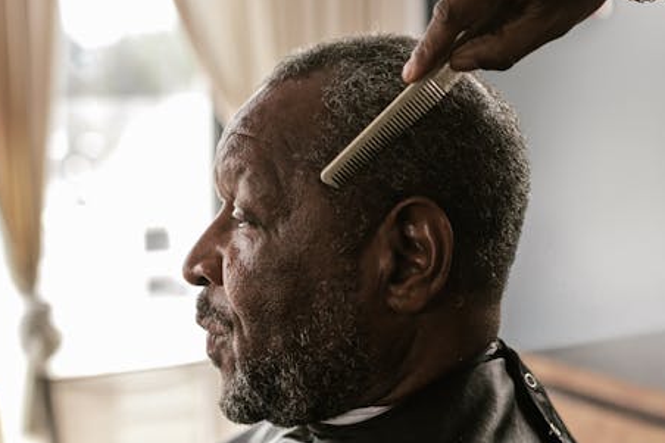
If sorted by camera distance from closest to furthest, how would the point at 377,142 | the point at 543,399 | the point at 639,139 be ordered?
the point at 377,142 → the point at 543,399 → the point at 639,139

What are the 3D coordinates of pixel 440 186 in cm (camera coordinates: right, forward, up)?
(11, 105, 4)

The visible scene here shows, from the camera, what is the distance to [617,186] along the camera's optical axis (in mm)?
2949

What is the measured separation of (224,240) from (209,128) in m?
2.45

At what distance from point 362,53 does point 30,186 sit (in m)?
2.20

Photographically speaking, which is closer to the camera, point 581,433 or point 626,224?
point 581,433

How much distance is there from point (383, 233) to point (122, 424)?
67.7 inches

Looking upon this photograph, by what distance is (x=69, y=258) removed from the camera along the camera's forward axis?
10.9 ft

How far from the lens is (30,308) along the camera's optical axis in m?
3.12

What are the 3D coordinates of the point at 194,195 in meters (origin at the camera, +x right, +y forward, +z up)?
(-0.48, 3.56, 0.09)

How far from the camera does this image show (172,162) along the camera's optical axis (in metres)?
3.51

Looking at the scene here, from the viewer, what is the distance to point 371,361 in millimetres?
1118

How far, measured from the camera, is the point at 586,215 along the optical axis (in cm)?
307

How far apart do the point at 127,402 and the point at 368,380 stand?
5.26 feet

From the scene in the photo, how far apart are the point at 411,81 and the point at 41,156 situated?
2486 millimetres

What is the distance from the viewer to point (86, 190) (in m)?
3.33

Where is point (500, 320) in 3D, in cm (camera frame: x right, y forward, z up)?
(20, 120, -12)

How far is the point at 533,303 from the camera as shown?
335cm

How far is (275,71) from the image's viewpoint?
115 cm

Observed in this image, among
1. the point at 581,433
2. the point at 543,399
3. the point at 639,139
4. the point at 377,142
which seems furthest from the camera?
the point at 639,139

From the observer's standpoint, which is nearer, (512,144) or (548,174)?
(512,144)

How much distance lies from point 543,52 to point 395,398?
2.32 meters

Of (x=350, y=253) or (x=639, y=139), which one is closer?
(x=350, y=253)
